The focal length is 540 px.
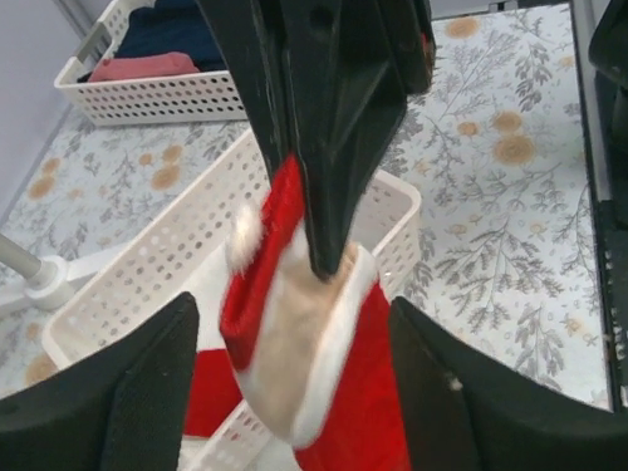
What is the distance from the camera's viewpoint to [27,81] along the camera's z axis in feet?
2.601

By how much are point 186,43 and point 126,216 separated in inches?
10.12

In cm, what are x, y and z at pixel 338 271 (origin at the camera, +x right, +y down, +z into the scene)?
(0.8, 1.2, 17.6)

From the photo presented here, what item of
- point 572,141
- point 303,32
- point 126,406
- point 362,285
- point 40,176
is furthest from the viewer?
point 40,176

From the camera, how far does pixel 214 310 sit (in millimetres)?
533

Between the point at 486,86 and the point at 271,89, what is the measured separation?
50.1 cm

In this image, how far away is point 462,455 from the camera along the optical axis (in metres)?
0.082

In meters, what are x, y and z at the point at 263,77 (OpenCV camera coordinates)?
(-0.016, -0.048, 0.165)

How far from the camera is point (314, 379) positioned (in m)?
0.159

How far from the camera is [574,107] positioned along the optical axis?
0.552 meters

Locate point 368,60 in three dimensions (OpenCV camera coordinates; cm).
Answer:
(1.9, -6.0, 18.7)

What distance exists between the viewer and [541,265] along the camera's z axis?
0.464 meters

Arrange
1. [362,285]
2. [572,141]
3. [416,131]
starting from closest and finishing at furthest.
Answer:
1. [362,285]
2. [572,141]
3. [416,131]

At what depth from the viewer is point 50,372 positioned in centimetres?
54.8

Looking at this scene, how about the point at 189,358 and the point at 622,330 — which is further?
the point at 622,330

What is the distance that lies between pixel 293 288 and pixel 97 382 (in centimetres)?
8.7

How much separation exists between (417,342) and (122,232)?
583 millimetres

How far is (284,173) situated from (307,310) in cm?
4.3

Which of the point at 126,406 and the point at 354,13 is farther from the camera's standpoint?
the point at 354,13

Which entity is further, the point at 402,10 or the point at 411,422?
the point at 402,10

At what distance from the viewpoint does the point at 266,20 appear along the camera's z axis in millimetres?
160

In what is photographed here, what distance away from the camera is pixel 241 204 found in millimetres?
577

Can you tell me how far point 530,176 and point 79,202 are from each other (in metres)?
0.543
